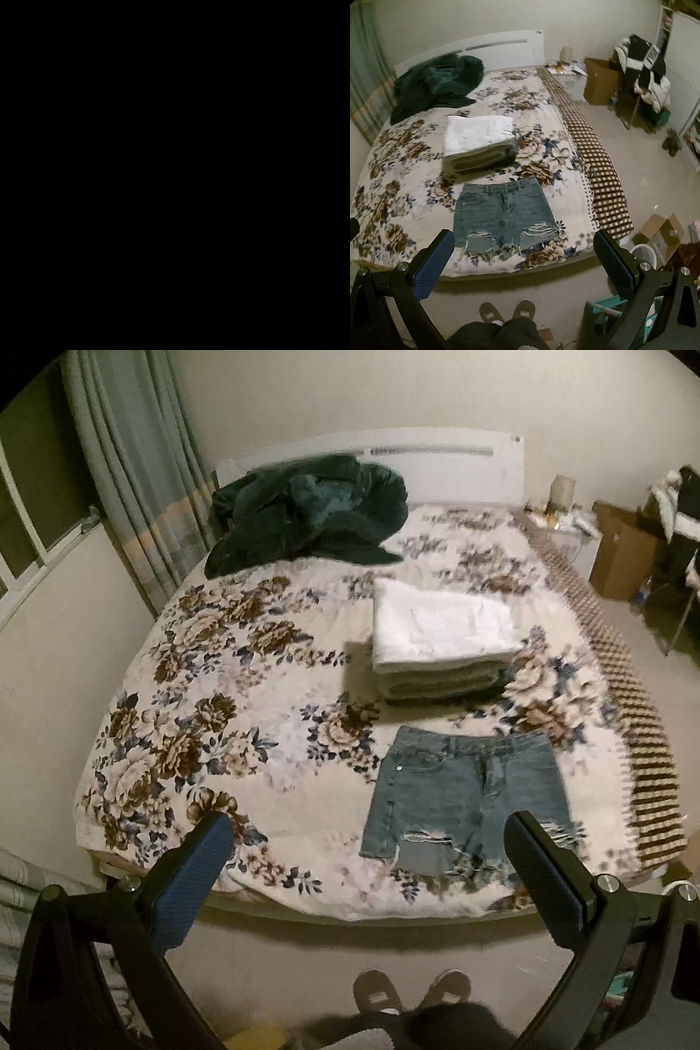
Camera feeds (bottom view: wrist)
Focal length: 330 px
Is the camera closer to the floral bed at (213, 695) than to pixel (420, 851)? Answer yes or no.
No
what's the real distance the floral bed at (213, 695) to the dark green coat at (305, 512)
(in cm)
About 81.2 cm
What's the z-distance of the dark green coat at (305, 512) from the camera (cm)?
About 118.1 cm
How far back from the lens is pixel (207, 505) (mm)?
About 1661 mm
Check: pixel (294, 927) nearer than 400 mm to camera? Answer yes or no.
No
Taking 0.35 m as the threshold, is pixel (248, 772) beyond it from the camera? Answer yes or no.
Yes
